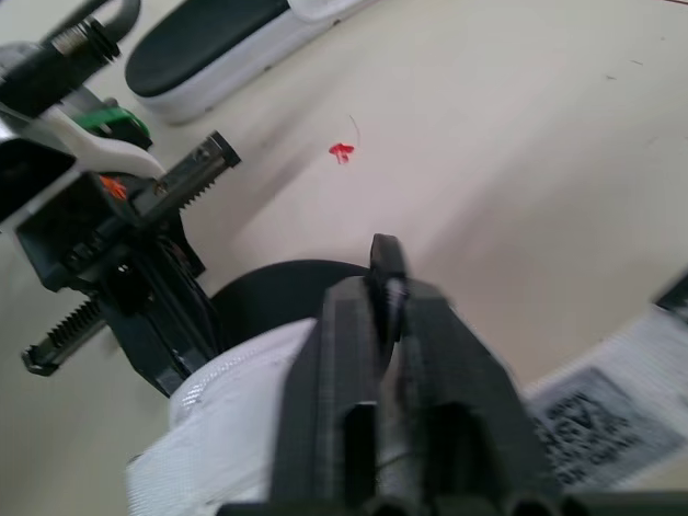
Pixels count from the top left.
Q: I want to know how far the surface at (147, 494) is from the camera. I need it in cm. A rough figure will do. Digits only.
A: 9
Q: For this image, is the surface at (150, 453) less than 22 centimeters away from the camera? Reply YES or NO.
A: YES
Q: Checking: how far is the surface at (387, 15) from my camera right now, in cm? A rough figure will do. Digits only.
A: 25
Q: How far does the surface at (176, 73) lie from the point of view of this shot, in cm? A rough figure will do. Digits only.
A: 26
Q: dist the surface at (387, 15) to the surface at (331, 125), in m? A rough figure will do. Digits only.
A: 0.08
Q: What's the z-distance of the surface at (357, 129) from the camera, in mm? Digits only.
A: 221
